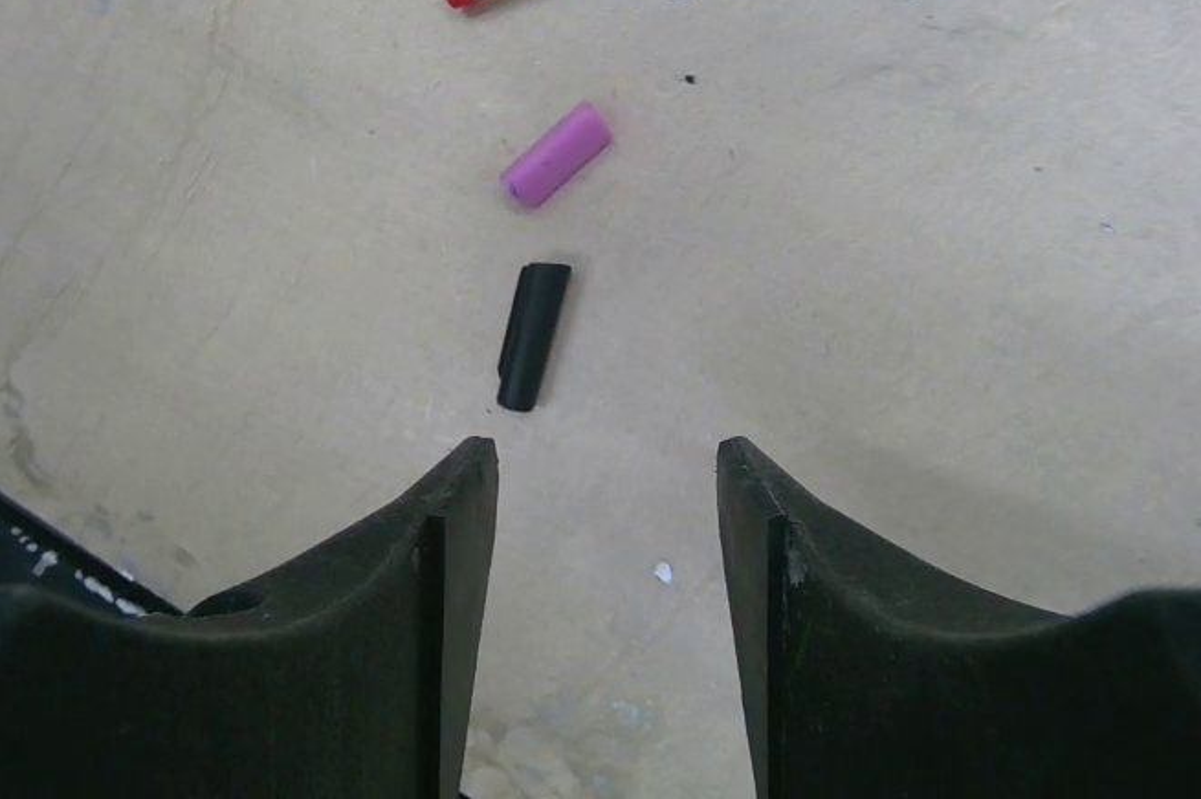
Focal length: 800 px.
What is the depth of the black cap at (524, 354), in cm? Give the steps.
Actual span ~ 4.1 cm
Edges: (511, 410), (548, 262)
Span in pixels = sqrt((548 - 511)**2 + (410 - 262)**2) = 153 px
Depth = focal length * actual span / span in pixels = 800 * 4.1 / 153 = 21.4 cm
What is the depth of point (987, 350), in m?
0.191
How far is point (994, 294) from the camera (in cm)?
19.0
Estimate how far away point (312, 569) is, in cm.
8.6
